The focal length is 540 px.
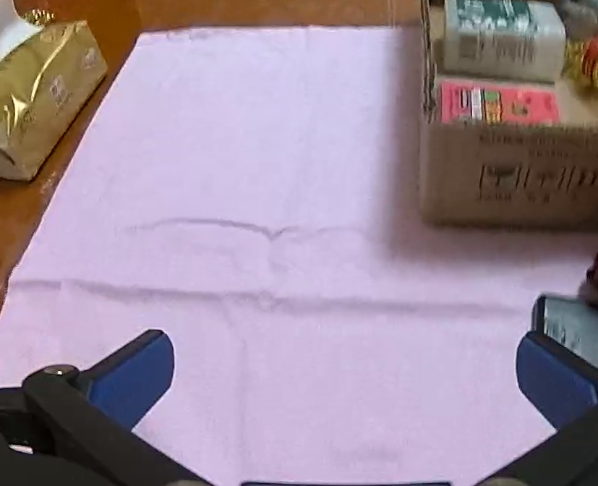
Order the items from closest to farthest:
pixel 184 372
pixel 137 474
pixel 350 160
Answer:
pixel 137 474 < pixel 184 372 < pixel 350 160

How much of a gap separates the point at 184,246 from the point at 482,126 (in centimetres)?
17.7

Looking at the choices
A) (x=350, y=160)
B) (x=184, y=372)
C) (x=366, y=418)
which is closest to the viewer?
(x=366, y=418)

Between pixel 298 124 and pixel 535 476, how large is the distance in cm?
32.3

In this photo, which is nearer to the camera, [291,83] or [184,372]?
[184,372]

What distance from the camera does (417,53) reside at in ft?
1.321

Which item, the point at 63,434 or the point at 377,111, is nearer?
the point at 63,434

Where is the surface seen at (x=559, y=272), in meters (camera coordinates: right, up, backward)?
(0.141, -0.018, -0.269)

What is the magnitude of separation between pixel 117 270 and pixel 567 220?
0.853 ft

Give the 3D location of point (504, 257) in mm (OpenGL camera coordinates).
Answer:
(112, -9, -280)

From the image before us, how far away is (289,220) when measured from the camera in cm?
31.2

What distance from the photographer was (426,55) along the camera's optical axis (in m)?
0.274

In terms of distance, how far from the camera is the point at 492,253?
11.09 inches

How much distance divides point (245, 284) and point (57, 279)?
0.388 feet

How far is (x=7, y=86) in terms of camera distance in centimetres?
34.2

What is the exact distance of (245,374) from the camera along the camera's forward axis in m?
0.256

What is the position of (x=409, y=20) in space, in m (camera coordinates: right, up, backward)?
(0.096, 0.196, -0.440)

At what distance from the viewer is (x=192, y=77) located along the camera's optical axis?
414 millimetres

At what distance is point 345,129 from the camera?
1.166ft

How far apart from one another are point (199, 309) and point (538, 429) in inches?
7.06

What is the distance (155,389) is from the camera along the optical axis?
0.430 ft

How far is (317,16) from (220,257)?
271 millimetres
